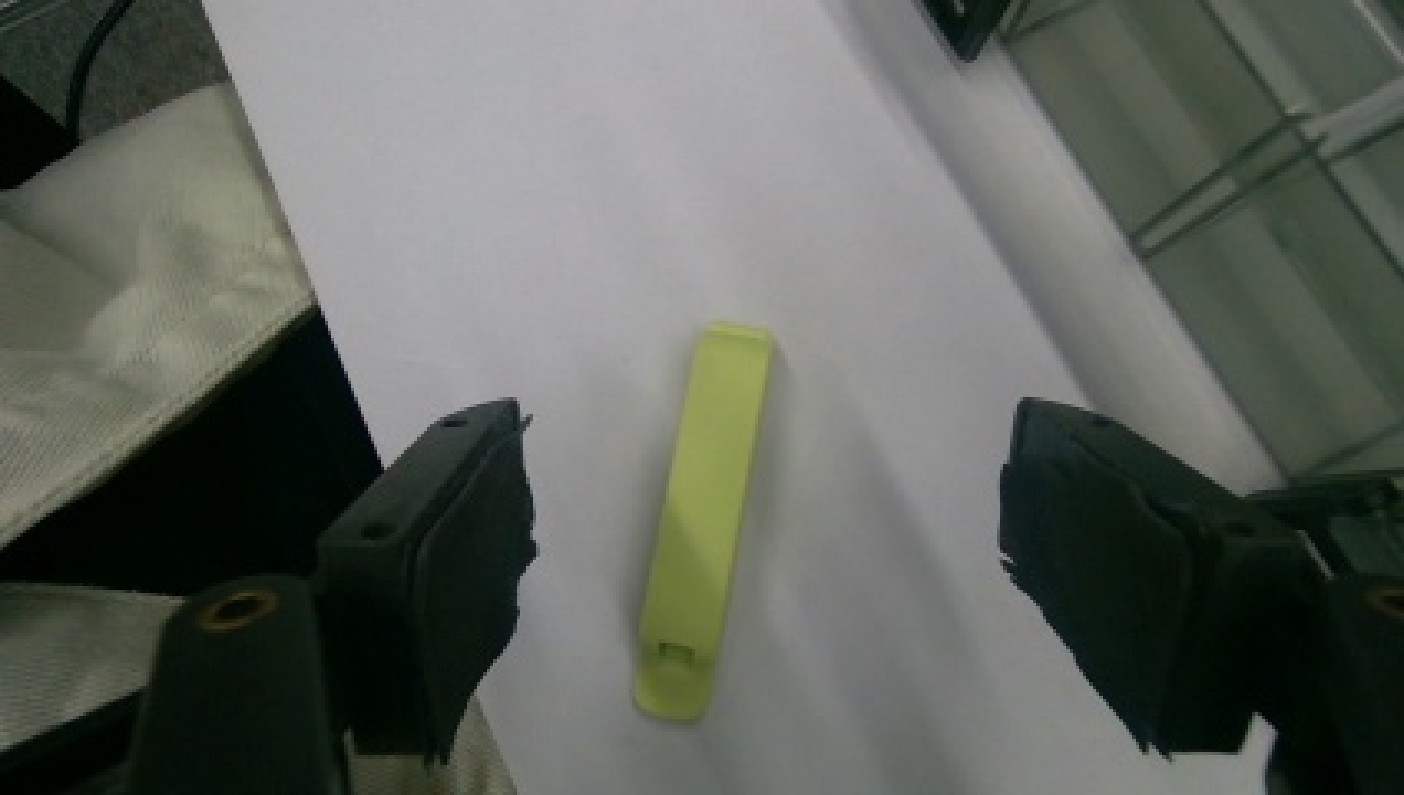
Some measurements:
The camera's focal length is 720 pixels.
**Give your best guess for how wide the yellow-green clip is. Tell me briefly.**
Looks like 1.3 cm.

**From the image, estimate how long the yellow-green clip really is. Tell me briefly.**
That's around 6.7 cm.

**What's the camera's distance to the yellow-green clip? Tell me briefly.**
11.7 cm from the camera.

